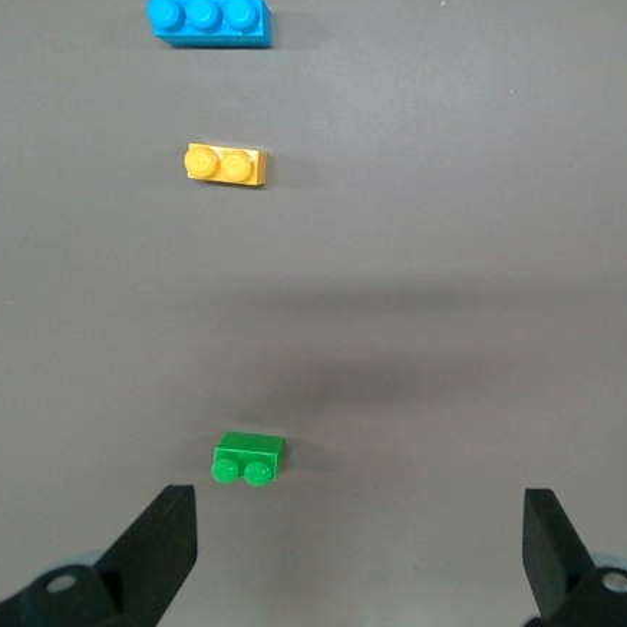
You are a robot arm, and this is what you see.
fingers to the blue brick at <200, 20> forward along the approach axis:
316 mm.
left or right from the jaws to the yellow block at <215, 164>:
Left.
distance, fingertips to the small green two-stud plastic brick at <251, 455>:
425 mm.
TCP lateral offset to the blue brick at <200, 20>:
154 mm to the left.
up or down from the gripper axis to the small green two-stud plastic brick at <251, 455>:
Down.
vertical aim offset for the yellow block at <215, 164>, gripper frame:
143 mm up.
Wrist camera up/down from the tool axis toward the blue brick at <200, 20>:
Up.
